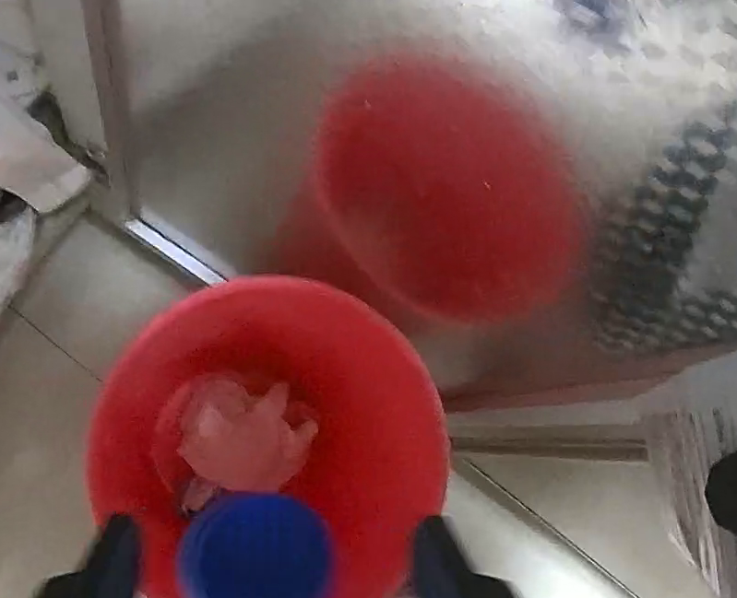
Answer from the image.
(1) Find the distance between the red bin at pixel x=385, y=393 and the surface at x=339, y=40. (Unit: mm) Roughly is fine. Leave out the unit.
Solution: 255
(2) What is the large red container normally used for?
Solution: It is normally used for holding rubbish.
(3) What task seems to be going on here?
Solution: The gripper seems to be holding a round blue object over a red bin, probably to drop it in.
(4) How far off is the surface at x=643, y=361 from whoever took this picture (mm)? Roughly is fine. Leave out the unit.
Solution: 228
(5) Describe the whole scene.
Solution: A round red bin with some crumpled material inside stands on a pale tiled floor, and a round blue object is above it between two dark, blurry gripper fingers. Beside the bin is a shiny surface that shows a blurry red reflection of it. There is also a dark, mesh-like pattern on the right and some whitish material at the left edge.
